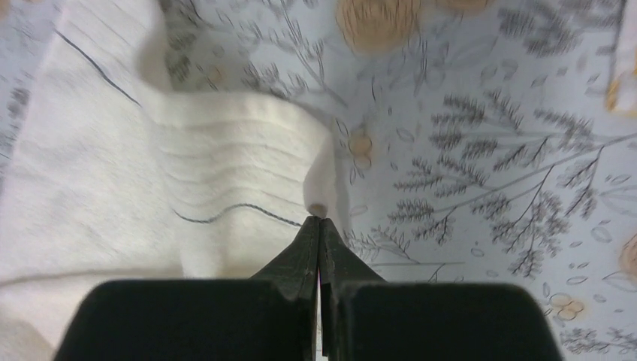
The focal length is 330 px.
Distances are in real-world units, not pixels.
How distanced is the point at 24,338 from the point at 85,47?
13.47 inches

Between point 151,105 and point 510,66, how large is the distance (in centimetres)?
20.0

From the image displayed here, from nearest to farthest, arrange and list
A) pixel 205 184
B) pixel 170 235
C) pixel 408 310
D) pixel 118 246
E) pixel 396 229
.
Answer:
pixel 408 310 < pixel 396 229 < pixel 205 184 < pixel 170 235 < pixel 118 246

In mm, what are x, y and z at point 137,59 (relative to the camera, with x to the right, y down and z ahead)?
(-112, -76, 196)

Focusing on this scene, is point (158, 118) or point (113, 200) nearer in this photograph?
point (158, 118)

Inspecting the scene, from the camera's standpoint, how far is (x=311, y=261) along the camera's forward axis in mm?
92

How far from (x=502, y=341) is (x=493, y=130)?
14.7 cm

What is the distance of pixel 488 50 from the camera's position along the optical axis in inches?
5.72

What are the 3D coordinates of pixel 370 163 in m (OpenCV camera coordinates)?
(0.027, -0.012, 0.179)

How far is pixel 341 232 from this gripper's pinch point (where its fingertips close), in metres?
0.051

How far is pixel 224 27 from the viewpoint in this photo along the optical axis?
0.579ft

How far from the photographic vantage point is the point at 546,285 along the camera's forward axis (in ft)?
0.569

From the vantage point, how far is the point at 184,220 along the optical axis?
8.93 inches

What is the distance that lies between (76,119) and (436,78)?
24.0cm

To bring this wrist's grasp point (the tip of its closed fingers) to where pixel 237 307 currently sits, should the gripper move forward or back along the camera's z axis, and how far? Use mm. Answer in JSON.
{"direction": "back", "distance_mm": 117}

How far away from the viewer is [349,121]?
17.4cm

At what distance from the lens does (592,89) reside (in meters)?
0.139

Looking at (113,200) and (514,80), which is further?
(113,200)

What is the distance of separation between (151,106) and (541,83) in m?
0.214

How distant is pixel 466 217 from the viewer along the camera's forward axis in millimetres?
174

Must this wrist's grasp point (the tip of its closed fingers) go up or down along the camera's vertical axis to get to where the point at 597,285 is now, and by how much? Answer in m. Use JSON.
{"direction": "down", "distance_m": 0.035}

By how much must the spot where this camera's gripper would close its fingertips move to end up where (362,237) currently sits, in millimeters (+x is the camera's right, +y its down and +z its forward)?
(25, 14, 46)

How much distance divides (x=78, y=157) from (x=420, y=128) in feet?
0.800

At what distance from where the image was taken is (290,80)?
17.6cm

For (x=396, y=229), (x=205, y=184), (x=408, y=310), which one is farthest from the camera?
(x=205, y=184)

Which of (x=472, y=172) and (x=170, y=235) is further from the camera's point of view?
(x=170, y=235)

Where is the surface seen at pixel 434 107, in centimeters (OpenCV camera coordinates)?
(5.6, -3.8, 16.0)
